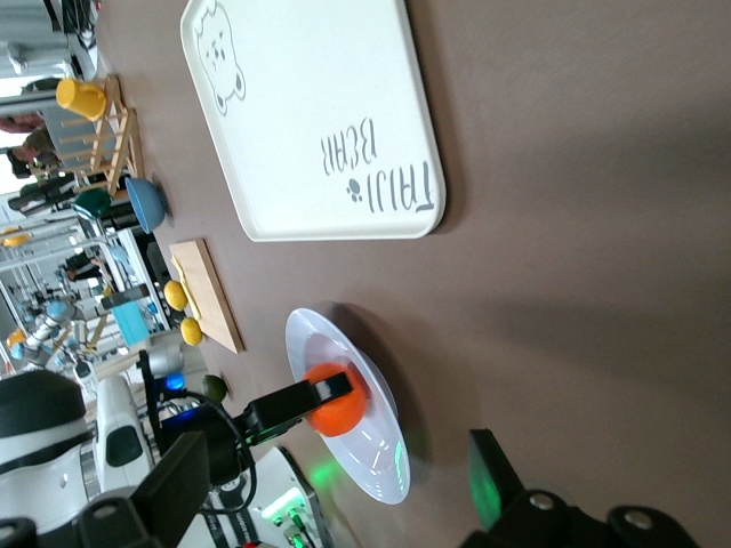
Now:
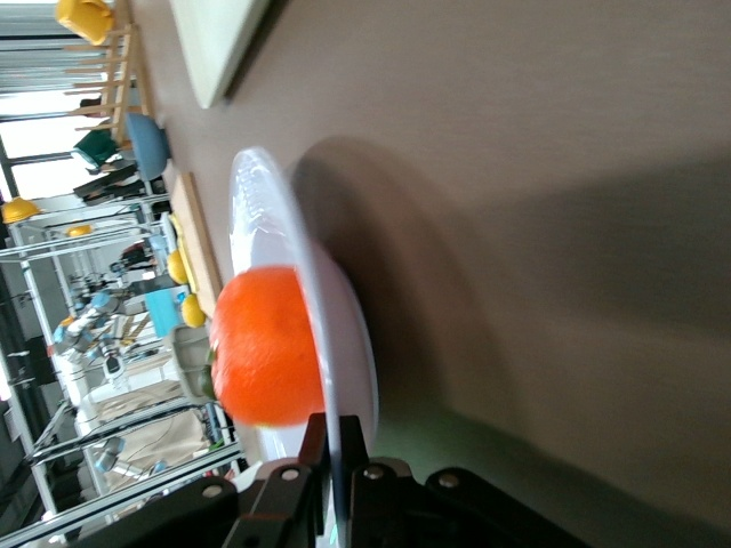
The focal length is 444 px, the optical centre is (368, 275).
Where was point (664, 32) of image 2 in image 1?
[465, 339]
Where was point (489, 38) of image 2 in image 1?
[425, 313]
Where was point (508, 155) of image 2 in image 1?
[433, 345]
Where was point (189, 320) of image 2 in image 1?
[187, 339]
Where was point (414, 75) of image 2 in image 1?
[399, 306]
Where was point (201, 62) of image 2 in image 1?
[249, 213]
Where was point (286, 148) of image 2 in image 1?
[323, 287]
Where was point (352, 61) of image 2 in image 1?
[370, 283]
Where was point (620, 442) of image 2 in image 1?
[470, 427]
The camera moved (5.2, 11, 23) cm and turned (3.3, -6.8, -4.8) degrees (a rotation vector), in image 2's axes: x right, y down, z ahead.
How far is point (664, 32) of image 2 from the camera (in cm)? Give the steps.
Same point in image 1: (465, 339)
Lens distortion: small
Corrected for the turn = (465, 339) rotated by (-3.3, 6.8, 4.8) degrees = (516, 379)
Parallax in y = 379 - 32 = 347 px
Pixels from centre = 379 - 275 = 104 px
Depth = (focal length * move down - pixels from centre * move ahead) / parallax = (444 * 11 - 104 * 23) / 347 = (4884 - 2392) / 347 = 2492 / 347 = 7.2 cm
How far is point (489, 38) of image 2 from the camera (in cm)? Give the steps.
Same point in image 1: (425, 313)
Lens distortion: small
Corrected for the turn = (425, 313) rotated by (-3.3, 6.8, 4.8) degrees = (476, 347)
Parallax in y = 347 - 38 = 309 px
Pixels from centre = 347 - 275 = 72 px
Depth = (focal length * move down - pixels from centre * move ahead) / parallax = (444 * 11 - 72 * 23) / 309 = (4884 - 1656) / 309 = 3228 / 309 = 10.4 cm
